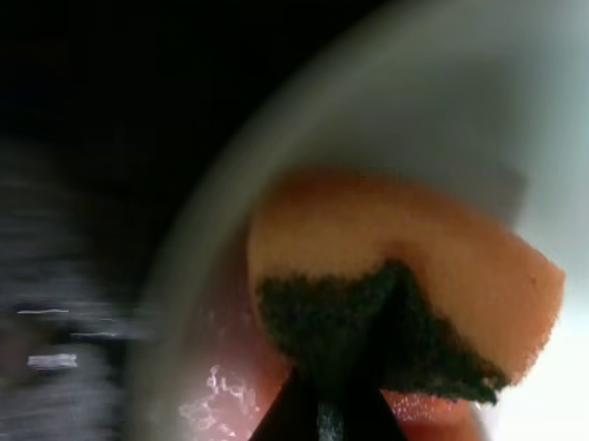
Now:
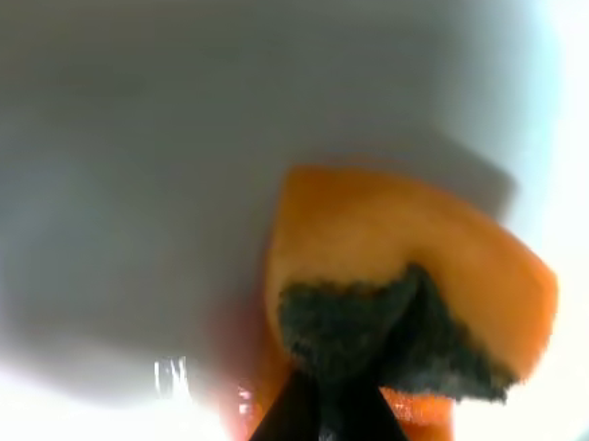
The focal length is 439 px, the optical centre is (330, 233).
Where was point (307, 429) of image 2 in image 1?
on the gripper
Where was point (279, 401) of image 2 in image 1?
on the gripper
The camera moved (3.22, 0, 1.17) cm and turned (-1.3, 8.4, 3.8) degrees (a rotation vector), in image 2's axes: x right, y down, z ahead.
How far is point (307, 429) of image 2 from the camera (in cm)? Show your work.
Match in image 1: it moves with the camera, so can't triangulate
Estimated depth ≈ 6.9 cm
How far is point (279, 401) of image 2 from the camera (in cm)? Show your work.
Match in image 1: it moves with the camera, so can't triangulate
Estimated depth ≈ 7.5 cm
